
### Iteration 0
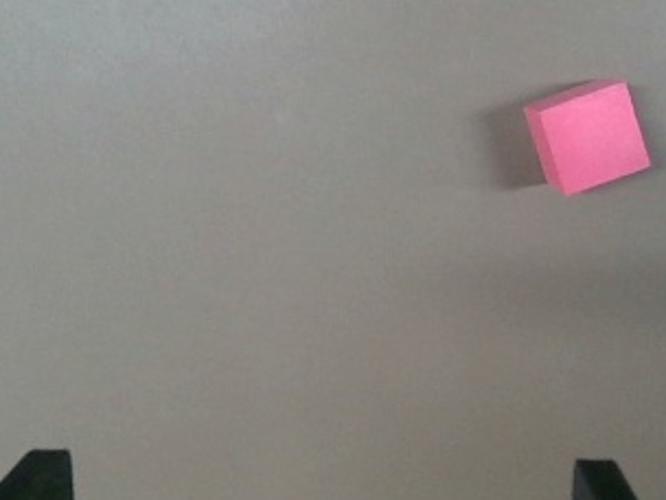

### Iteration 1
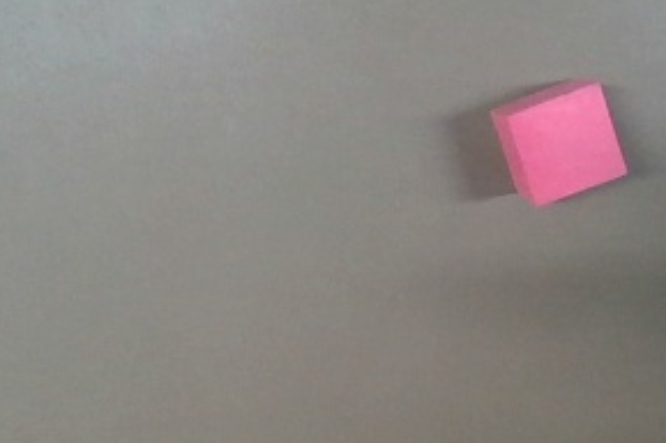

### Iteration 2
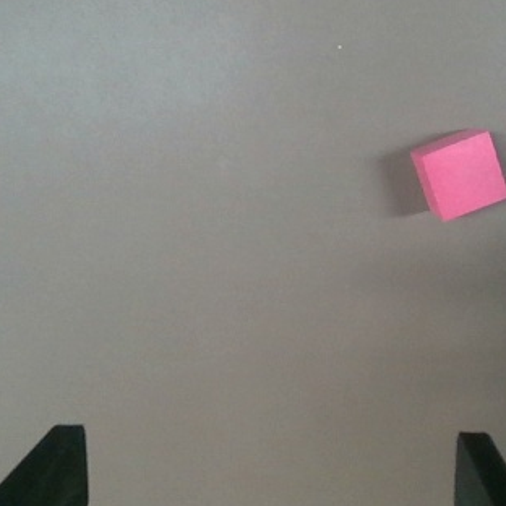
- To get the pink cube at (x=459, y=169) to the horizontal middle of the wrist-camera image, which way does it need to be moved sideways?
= left
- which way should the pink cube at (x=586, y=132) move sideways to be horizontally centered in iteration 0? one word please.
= left
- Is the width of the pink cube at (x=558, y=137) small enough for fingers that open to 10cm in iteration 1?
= Yep.
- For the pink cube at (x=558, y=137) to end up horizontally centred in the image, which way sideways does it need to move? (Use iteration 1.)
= left
